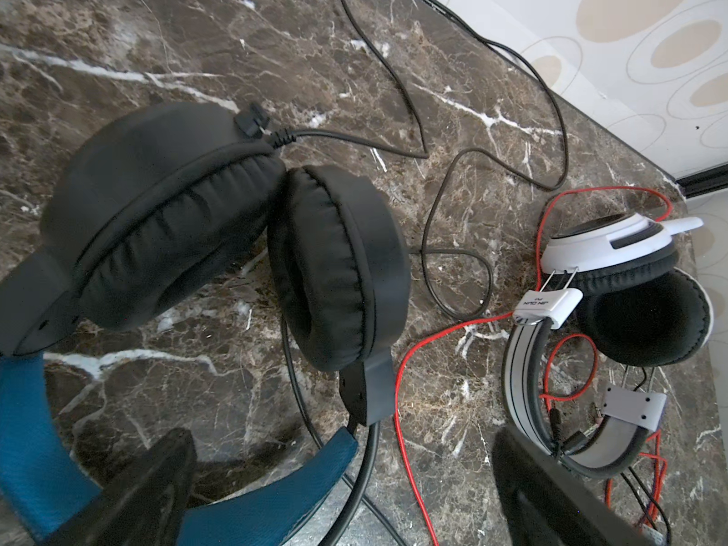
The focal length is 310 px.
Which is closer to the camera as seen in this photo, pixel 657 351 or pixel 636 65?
pixel 657 351

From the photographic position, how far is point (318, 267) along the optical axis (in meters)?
0.12

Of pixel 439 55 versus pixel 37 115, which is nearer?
pixel 37 115

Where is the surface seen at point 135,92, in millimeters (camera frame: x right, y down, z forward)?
(-143, -105, 180)

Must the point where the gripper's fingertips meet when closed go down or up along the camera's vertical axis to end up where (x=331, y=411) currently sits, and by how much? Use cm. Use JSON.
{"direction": "down", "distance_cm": 3.9}

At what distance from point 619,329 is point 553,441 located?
150 mm

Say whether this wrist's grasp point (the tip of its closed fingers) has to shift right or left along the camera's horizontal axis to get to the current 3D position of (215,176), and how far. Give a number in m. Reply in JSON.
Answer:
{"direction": "left", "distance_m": 0.045}

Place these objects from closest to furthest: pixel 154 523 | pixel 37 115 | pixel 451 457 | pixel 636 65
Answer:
pixel 154 523 → pixel 37 115 → pixel 451 457 → pixel 636 65

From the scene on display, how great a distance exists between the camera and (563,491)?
73 mm

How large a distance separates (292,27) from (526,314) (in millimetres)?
300

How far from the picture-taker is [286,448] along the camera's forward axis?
0.631 ft

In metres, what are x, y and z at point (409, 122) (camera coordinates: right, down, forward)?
(0.041, -0.132, 0.290)

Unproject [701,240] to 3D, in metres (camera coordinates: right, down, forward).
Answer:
(0.623, -0.057, 0.617)

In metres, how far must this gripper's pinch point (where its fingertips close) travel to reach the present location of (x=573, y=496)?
0.06

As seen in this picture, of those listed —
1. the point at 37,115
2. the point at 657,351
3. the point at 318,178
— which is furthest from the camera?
the point at 657,351

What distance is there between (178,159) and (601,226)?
1.112ft

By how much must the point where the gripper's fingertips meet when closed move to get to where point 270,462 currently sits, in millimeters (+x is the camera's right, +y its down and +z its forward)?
(-51, 59, 93)

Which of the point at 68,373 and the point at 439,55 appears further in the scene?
the point at 439,55

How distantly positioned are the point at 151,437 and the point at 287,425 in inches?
2.99

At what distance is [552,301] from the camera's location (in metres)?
0.27

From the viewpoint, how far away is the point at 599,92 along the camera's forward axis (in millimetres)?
471

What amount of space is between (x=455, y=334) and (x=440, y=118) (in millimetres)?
198

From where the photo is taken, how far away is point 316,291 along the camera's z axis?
122 millimetres

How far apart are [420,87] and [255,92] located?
0.17 meters

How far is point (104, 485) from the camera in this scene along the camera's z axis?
0.479ft

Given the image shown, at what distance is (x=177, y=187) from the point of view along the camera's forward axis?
0.319ft

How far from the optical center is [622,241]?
0.28 metres
